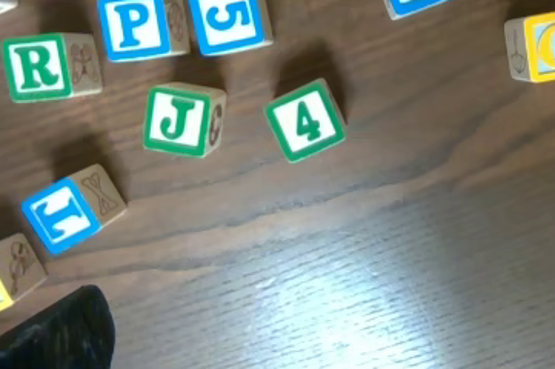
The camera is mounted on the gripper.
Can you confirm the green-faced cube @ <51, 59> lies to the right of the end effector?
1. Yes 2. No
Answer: 2.
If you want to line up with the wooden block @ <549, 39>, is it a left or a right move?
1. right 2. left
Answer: 1.
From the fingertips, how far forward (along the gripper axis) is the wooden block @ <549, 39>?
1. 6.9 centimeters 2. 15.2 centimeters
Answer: 2.
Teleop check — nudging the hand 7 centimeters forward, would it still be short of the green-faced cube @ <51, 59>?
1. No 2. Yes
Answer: 2.
